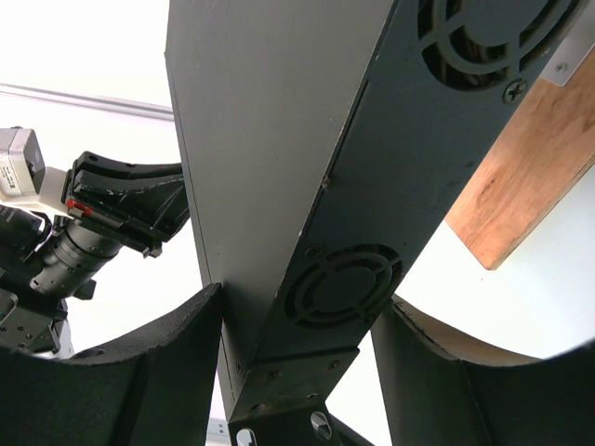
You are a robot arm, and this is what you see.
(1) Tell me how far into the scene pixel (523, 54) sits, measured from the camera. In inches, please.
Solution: 2.7 inches
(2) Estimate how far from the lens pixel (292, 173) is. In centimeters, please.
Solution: 8.9 centimeters
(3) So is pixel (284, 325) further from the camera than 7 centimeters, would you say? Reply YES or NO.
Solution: YES
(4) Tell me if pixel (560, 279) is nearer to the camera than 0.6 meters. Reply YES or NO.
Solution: YES
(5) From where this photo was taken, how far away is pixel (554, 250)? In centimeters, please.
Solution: 32.1 centimeters
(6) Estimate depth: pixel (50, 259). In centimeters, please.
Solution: 34.1 centimeters
